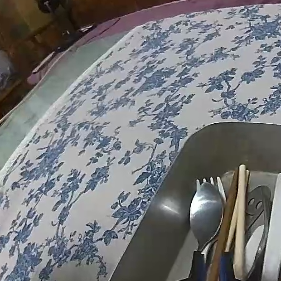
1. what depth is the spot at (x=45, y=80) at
0.783 m
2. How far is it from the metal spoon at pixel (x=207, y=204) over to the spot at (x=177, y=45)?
0.367 m
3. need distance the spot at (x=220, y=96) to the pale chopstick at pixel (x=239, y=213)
0.172 m
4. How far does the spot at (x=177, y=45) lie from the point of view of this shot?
0.484 m
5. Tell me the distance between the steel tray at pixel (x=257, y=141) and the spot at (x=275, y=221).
0.062 m
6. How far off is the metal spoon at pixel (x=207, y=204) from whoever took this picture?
0.190 m
